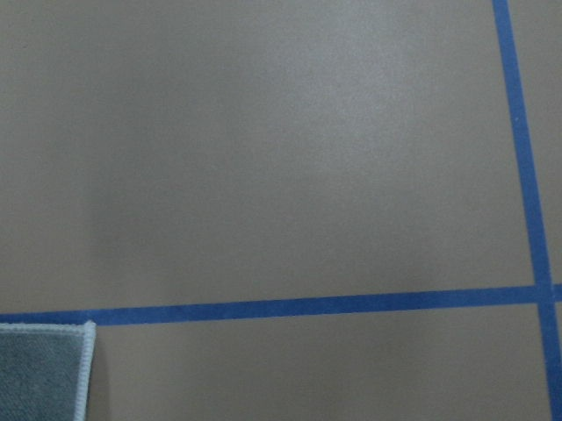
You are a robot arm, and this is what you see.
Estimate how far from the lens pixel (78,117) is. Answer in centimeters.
27.4 centimeters
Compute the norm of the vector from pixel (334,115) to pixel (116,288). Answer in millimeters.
177 millimeters
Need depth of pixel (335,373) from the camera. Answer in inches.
9.4 inches
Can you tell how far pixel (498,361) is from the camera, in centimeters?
23.5 centimeters
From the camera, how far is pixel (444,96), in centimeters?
26.4 centimeters
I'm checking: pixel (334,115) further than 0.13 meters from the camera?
yes
